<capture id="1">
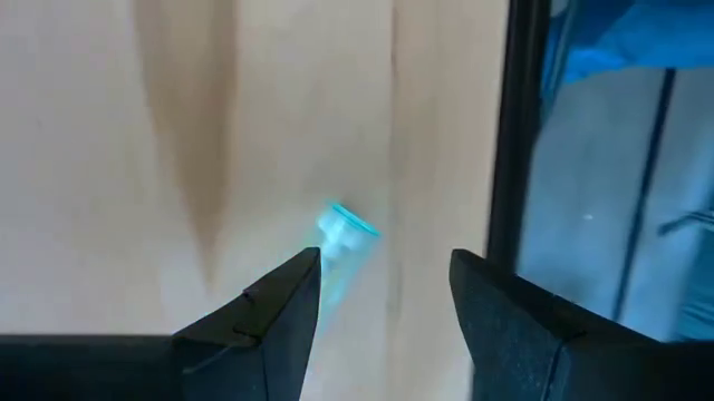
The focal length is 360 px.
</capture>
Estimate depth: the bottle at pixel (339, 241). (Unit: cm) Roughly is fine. 14
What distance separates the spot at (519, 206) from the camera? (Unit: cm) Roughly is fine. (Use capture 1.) 17
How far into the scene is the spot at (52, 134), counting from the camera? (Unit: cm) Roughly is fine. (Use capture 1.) 10
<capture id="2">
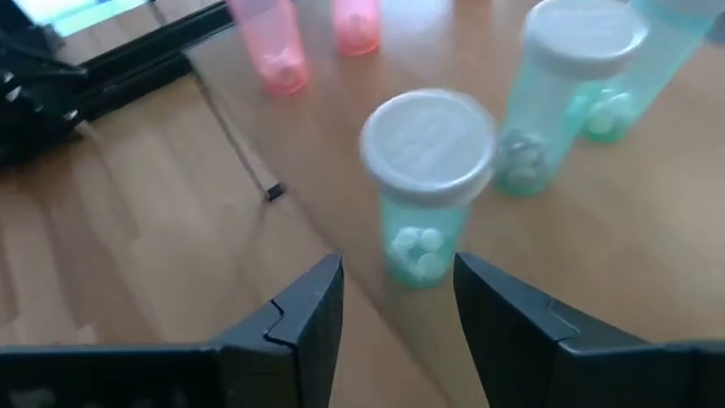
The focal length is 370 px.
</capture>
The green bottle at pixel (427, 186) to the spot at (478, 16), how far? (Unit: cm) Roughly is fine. 16
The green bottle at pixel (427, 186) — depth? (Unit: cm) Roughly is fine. 8
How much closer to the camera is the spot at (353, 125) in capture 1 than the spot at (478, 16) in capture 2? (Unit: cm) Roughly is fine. 6
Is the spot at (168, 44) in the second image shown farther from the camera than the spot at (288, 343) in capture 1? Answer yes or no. Yes
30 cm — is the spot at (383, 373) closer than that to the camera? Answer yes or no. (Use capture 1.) Yes
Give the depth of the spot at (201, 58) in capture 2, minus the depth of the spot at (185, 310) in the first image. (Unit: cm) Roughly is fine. 6
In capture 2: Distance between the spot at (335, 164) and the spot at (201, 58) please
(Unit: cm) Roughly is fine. 10
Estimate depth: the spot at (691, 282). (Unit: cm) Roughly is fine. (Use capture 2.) 12
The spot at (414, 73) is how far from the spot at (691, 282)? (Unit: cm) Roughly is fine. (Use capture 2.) 13
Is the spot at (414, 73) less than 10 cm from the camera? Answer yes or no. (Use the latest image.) No
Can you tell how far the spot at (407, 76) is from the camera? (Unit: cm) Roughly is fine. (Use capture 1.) 14
